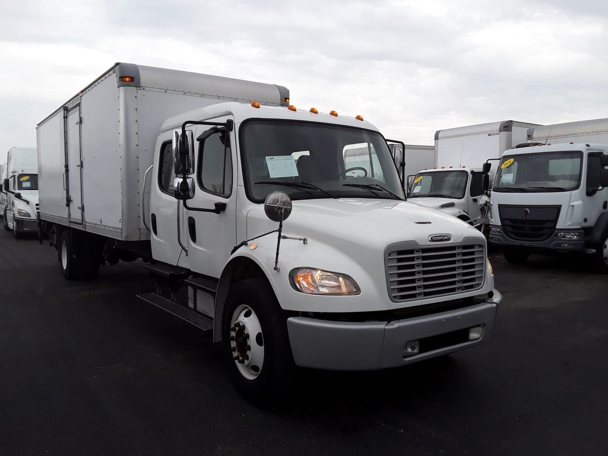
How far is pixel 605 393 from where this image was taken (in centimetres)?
429

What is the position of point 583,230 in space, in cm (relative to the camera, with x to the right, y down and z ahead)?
(540, 4, 980)

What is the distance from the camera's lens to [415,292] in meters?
3.58

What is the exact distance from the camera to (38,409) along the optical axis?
4.01 meters

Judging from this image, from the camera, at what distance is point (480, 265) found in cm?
406

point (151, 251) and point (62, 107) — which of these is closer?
point (151, 251)

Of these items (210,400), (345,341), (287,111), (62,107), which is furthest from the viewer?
(62,107)

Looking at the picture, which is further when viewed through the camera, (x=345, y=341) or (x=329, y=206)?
(x=329, y=206)

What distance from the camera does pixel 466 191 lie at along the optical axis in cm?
1272

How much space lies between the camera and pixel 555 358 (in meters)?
5.14

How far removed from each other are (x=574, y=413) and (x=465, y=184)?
9545 millimetres

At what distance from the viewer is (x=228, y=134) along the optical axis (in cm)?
455

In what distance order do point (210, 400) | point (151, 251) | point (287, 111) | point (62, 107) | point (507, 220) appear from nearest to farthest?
point (210, 400) → point (287, 111) → point (151, 251) → point (62, 107) → point (507, 220)

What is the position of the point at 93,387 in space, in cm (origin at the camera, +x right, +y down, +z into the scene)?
(-185, 140, 446)

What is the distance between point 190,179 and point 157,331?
230 cm

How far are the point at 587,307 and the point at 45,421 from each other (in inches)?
273

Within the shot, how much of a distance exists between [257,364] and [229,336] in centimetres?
42

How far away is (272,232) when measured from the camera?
4.03 meters

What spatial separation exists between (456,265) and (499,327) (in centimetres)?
290

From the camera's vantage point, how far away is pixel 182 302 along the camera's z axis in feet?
18.0

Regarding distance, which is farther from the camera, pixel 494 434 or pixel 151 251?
pixel 151 251

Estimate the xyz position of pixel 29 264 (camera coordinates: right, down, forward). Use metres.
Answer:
(-6.39, 0.85, 11.81)

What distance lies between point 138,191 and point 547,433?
4.93 m
